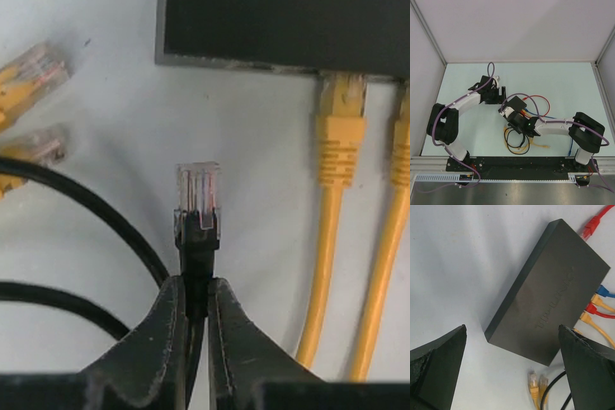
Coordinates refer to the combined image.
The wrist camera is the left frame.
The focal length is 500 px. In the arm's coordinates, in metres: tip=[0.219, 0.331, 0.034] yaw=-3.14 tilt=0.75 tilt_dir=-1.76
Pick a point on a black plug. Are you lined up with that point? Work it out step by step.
Black plug: at (197, 198)
Where the gripper would land if lowered straight down: (189, 275)
Gap right in the picture: about -0.002 m
Gap up in the picture: about 0.029 m
Picture right, in the arm's axes = (cos(yaw), sin(yaw)) = (cos(-3.14), sin(-3.14)) = (-1.000, -0.002)
Picture up, in the arm's axes = (-sin(yaw), cos(yaw)) = (0.002, -1.000)
Move = gap right * picture right + gap up * picture up = -0.002 * (-1.000, -0.002) + 0.029 * (0.002, -1.000) = (0.002, -0.029) m
Target = tip + move = (0.219, 0.331) + (0.002, -0.029) = (0.221, 0.302) m
Distance to move = sqrt(0.002^2 + (-0.029)^2) = 0.029 m
Lined up (within 0.02 m)? 0.029 >= 0.02, so no
